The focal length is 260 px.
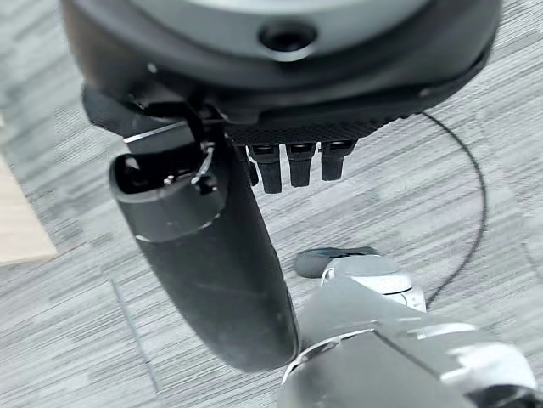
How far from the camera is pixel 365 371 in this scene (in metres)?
0.15

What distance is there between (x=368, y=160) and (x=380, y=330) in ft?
1.55

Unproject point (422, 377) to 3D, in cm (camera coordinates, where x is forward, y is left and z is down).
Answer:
(13.7, -8.1, 8.8)

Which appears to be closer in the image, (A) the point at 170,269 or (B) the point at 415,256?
(A) the point at 170,269

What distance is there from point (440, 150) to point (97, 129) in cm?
80.9

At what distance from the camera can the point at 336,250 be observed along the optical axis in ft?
1.91

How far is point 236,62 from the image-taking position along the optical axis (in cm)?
4.7

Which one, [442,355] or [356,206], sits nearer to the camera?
[442,355]

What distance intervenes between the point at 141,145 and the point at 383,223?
595 millimetres

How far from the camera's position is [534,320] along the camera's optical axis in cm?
55.9

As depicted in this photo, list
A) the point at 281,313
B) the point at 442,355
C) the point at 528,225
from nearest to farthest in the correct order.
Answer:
1. the point at 281,313
2. the point at 442,355
3. the point at 528,225

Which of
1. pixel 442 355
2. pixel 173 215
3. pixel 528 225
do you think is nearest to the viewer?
pixel 173 215

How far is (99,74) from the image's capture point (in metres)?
0.05

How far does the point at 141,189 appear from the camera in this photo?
0.07 m

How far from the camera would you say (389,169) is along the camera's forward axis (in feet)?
1.90

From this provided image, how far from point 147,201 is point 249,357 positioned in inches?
3.04

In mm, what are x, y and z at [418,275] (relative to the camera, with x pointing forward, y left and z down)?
(580, -334, 141)

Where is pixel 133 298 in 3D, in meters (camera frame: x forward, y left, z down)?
(0.646, 0.341, 0.214)

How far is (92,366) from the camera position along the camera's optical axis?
665mm

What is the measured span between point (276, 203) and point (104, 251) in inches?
17.64

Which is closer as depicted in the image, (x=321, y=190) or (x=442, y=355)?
(x=442, y=355)

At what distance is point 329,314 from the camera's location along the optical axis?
224 mm

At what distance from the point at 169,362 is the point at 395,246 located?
2.007 ft
